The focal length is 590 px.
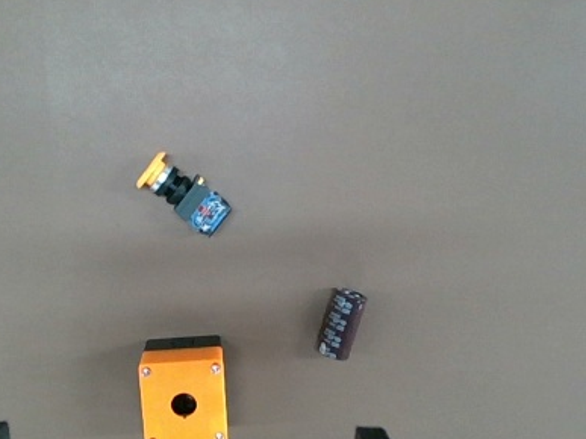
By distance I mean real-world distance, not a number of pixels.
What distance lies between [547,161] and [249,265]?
0.962ft

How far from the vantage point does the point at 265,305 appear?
21.73 inches

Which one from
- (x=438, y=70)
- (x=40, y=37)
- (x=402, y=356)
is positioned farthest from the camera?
(x=402, y=356)

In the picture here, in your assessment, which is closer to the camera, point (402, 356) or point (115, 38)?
point (115, 38)

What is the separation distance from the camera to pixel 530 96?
560 millimetres

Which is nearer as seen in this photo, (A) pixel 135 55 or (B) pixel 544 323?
(A) pixel 135 55

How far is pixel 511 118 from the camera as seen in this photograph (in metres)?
0.560

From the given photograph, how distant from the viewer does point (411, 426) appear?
1.945 ft

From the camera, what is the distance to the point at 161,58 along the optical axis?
504 millimetres

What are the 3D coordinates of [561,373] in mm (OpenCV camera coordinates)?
(263, 152, 608)

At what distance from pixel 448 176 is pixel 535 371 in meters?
0.217

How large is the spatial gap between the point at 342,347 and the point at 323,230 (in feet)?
0.355

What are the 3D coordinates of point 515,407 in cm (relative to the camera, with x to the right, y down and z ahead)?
(22.0, 18.8, 60.6)

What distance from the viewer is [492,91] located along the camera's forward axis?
55.4cm

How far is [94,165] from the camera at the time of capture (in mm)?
508

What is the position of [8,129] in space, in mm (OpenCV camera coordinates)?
(-251, -80, 492)

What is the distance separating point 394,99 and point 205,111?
0.170 metres

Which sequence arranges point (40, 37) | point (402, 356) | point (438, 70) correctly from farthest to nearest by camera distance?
point (402, 356) > point (438, 70) > point (40, 37)

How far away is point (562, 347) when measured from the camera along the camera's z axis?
603 millimetres

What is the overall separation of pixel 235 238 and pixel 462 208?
0.700ft

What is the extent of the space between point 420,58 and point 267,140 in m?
0.154

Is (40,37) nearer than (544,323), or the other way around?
(40,37)

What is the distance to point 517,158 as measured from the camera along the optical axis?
1.860ft
